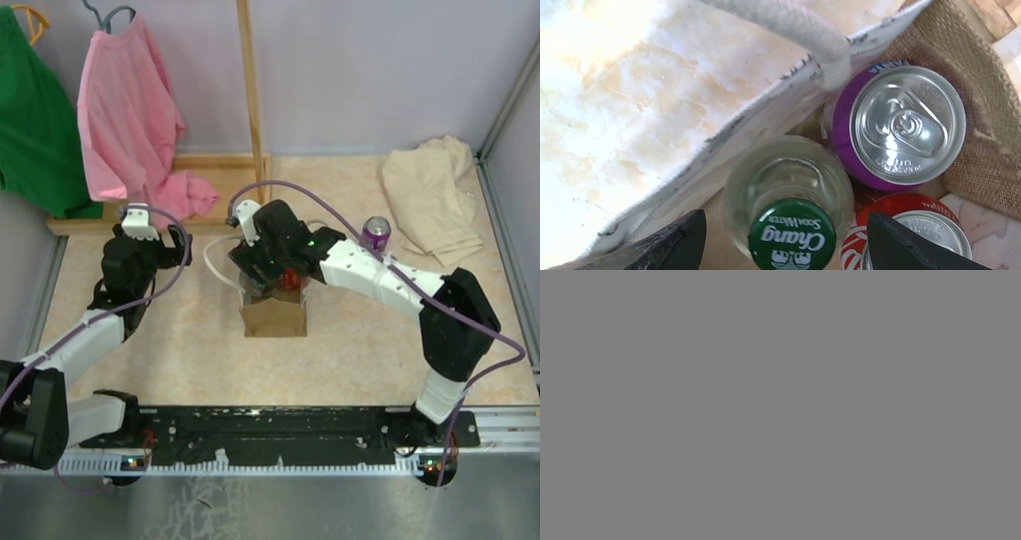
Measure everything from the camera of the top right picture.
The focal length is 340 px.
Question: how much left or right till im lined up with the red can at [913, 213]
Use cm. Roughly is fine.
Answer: 6 centimeters to the right

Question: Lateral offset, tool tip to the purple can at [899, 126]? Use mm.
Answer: 51 millimeters to the right

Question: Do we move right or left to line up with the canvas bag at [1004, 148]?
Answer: Right

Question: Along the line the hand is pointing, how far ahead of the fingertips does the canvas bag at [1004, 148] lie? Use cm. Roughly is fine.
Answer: 2 centimeters

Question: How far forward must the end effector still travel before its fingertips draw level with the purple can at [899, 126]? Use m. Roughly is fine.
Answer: 0.03 meters

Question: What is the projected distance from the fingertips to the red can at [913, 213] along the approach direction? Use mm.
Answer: 6 millimeters

